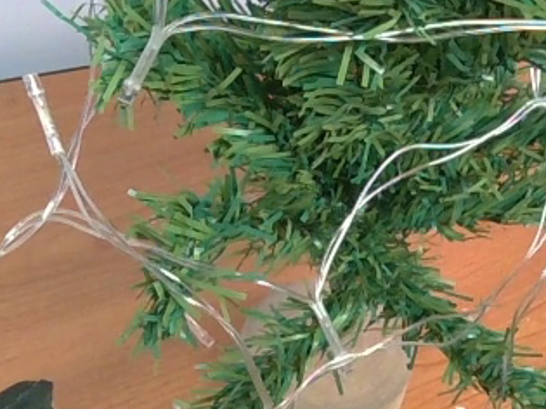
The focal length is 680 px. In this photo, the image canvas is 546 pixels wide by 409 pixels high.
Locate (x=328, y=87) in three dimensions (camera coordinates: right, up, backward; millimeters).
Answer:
(17, 35, -203)

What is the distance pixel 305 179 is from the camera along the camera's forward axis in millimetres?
247

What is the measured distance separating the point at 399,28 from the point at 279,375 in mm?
123

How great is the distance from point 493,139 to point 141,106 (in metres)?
0.402

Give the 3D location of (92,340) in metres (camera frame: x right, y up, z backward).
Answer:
(-0.105, -0.080, -0.423)

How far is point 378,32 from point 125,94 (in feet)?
0.227

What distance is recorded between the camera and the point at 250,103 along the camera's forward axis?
21.9cm

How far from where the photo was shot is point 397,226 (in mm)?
288

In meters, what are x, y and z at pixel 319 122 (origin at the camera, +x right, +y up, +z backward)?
(0.015, 0.026, -0.215)

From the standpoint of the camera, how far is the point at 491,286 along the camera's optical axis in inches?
18.30

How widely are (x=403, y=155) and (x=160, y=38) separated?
0.336 ft

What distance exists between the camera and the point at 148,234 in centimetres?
19.7

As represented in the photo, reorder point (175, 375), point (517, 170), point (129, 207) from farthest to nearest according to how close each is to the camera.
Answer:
point (129, 207) → point (175, 375) → point (517, 170)

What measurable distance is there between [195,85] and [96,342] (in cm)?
25.9

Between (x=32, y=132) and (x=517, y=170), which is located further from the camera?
(x=32, y=132)

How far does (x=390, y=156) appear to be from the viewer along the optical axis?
0.220m

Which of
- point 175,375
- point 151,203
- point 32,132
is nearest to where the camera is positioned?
point 151,203

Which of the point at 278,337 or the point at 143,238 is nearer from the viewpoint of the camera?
the point at 143,238

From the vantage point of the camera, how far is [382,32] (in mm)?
161

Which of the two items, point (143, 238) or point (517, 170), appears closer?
point (143, 238)

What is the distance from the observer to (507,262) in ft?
1.581

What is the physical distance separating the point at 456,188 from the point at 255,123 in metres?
0.081

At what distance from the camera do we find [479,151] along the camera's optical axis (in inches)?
9.46
